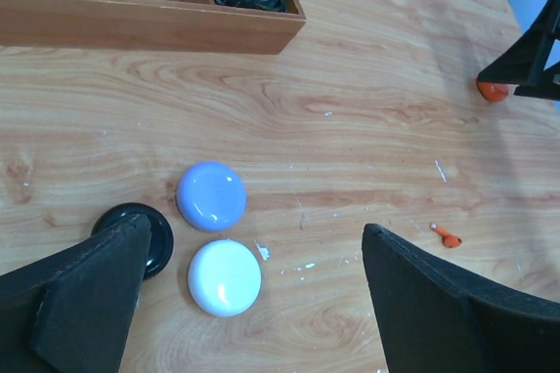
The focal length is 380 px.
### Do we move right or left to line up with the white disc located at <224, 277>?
Left.

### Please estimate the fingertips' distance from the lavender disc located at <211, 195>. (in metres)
Approximately 0.115 m.

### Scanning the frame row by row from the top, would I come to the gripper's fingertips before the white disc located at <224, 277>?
Yes.

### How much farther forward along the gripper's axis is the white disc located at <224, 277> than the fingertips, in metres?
Approximately 0.027 m.

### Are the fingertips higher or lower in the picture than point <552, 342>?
Higher.

